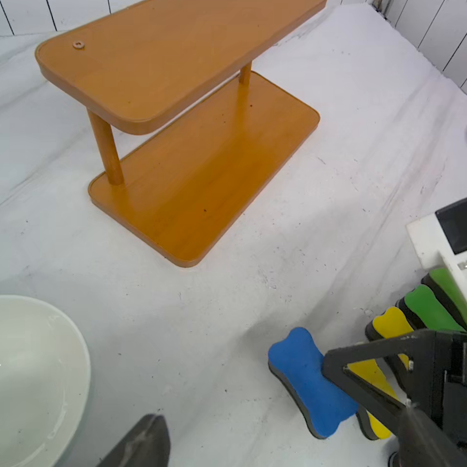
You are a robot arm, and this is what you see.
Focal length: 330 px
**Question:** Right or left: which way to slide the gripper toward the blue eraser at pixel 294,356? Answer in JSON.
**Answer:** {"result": "right"}

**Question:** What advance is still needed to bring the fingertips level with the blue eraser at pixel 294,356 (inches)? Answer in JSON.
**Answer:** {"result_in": 4.5}

